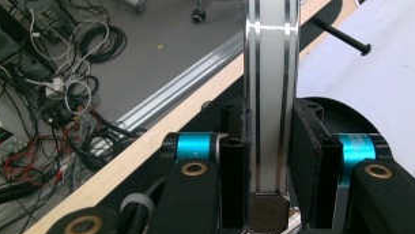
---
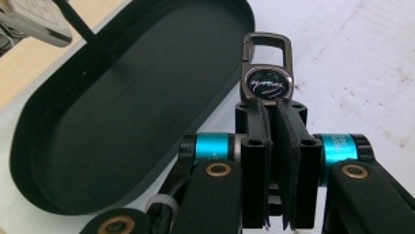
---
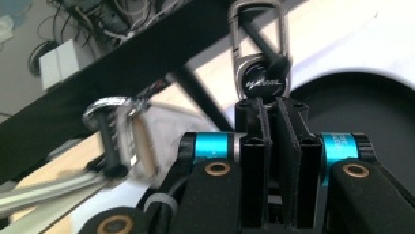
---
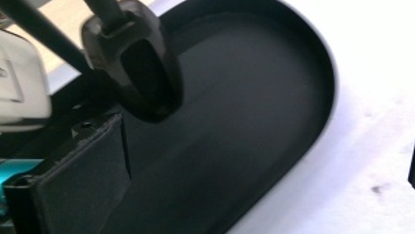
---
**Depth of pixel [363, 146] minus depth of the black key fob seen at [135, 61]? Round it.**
~3 inches

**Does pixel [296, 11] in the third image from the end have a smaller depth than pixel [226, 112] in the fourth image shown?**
no

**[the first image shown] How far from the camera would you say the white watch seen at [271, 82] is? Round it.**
~3 inches

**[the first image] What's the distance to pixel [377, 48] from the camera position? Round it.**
~15 inches

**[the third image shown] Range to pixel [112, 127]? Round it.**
~5 inches

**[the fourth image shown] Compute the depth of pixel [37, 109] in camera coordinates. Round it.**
~5 inches

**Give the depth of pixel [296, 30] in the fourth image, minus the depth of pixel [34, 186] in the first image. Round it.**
-36 inches

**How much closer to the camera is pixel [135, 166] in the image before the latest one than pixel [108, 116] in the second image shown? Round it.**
8 inches

